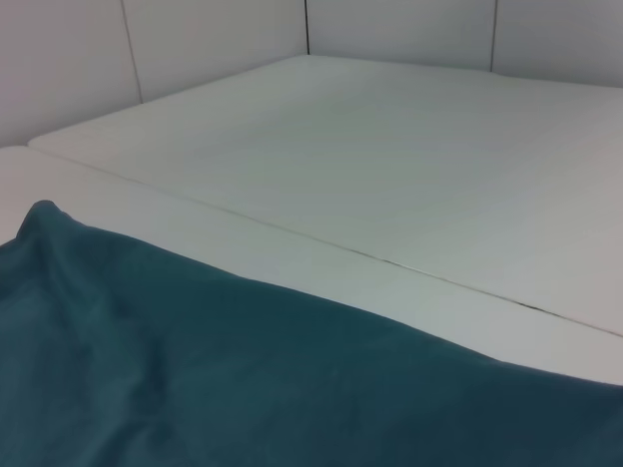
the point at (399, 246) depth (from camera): 50.0 cm
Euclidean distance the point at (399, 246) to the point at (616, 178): 25.2 cm
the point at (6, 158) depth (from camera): 78.0 cm
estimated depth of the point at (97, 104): 93.1 cm
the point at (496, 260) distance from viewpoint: 47.0 cm
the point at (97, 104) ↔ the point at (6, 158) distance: 19.1 cm
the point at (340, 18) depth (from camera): 113.8 cm
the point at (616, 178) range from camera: 59.4 cm
